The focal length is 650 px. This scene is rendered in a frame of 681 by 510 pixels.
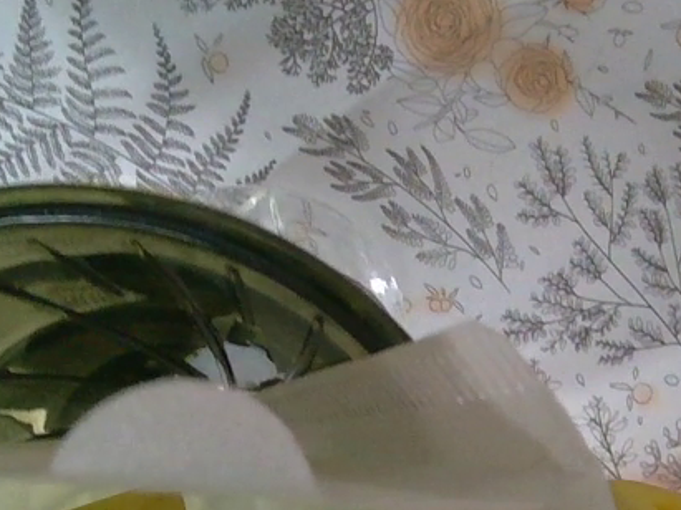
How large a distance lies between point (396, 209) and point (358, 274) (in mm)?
30

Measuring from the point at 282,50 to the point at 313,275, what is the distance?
0.198 meters

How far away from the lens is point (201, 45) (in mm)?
255

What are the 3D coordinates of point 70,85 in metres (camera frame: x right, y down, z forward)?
(-0.104, -0.065, 0.256)

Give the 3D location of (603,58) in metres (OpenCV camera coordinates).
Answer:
(0.106, -0.079, 0.255)

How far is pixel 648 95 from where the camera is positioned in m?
0.256

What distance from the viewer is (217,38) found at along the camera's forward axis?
255mm

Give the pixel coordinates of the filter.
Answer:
[393, 500]

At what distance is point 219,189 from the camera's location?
0.850 ft

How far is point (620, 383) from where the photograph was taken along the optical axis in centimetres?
26.5

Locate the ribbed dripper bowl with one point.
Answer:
(62, 318)

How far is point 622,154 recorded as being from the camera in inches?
10.16

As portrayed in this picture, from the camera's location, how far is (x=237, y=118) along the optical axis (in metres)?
0.257

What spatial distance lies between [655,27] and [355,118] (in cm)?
12.7

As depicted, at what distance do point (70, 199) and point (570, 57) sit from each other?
0.229 metres

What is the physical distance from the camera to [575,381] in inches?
10.42
